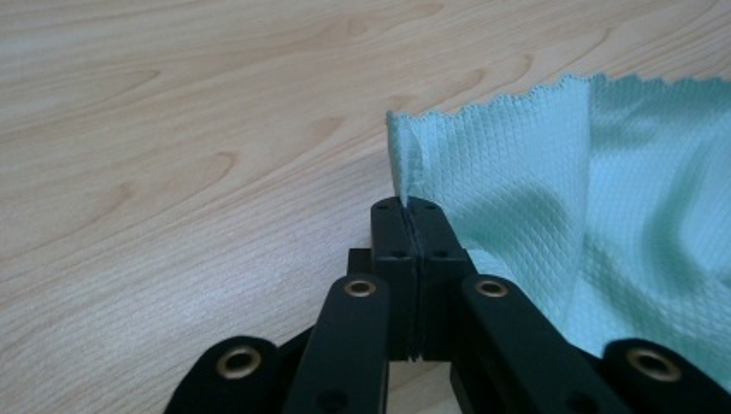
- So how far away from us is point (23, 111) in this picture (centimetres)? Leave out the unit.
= 16.3
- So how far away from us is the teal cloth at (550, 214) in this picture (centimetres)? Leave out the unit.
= 10.8
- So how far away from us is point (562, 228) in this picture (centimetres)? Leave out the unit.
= 10.8
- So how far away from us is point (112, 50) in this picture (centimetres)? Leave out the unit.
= 18.5
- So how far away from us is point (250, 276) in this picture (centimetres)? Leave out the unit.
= 13.6
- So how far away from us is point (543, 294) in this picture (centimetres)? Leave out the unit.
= 10.8
